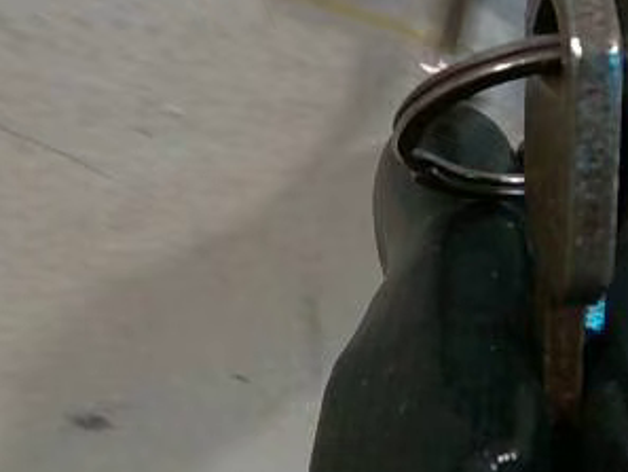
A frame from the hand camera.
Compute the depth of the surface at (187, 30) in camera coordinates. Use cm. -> The depth is 12.3 cm.
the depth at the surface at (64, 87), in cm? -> About 13.6 cm from the camera.
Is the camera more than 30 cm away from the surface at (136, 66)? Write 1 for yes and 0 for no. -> 0
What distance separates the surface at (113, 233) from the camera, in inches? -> I'd say 6.3 in.
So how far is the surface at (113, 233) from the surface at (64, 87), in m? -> That's roughly 0.032 m.
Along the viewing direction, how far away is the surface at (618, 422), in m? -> About 0.060 m from the camera.
